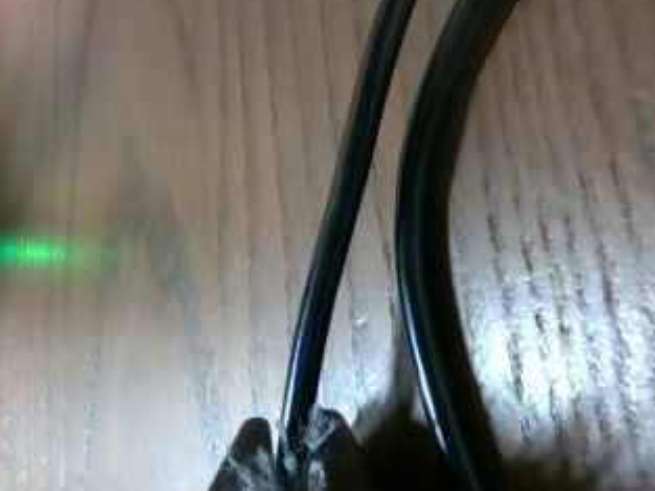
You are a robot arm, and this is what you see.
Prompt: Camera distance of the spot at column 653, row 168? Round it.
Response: 7 cm.

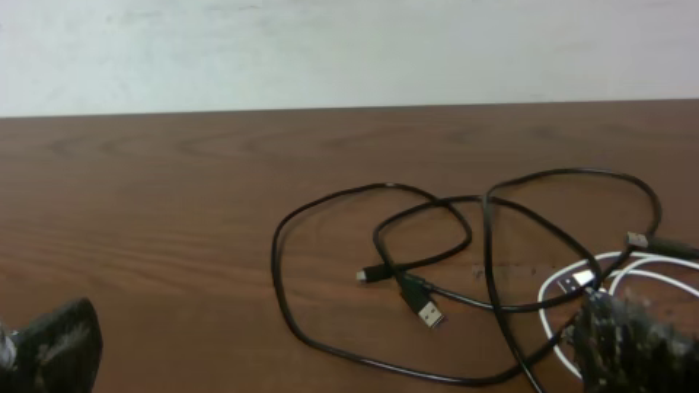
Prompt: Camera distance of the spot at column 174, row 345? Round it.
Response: 32 cm.

